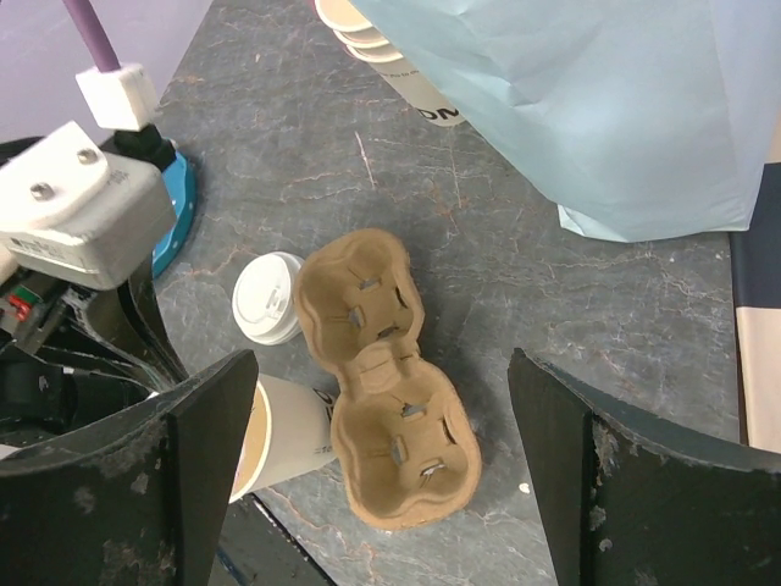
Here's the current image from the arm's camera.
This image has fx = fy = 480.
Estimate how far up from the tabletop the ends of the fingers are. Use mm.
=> I'd estimate 214 mm.
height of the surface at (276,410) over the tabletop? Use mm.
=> It's 103 mm up.
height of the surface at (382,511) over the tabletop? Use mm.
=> It's 43 mm up.
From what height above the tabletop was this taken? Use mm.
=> It's 345 mm up.
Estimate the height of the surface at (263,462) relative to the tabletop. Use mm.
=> Its height is 109 mm.
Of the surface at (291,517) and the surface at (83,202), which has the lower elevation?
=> It's the surface at (291,517).
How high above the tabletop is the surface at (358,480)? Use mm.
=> It's 44 mm up.
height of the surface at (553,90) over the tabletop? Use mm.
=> It's 197 mm up.
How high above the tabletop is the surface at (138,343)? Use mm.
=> It's 192 mm up.
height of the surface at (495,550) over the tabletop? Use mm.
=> It's 0 mm up.
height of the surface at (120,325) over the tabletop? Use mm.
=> It's 208 mm up.
